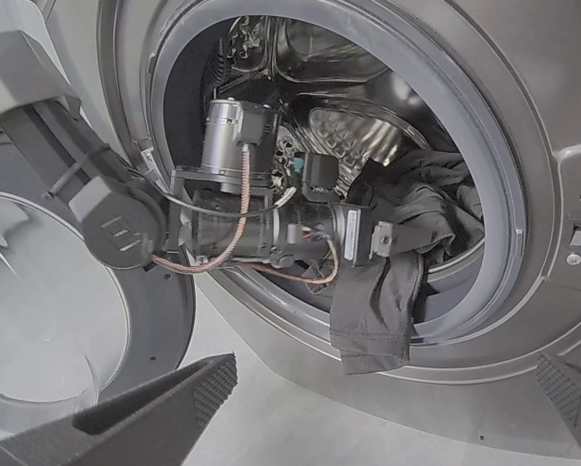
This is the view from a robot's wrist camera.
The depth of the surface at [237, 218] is 9.1 in.
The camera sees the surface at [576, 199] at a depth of 4.4 in.
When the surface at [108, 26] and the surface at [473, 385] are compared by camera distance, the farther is the surface at [473, 385].
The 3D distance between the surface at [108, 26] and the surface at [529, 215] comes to 13.4 in.
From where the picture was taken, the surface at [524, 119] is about 4.2 in away.
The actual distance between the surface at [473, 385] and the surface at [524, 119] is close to 11.0 in.
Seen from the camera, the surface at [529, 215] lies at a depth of 5.3 in.
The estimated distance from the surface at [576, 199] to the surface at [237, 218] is 8.2 in.
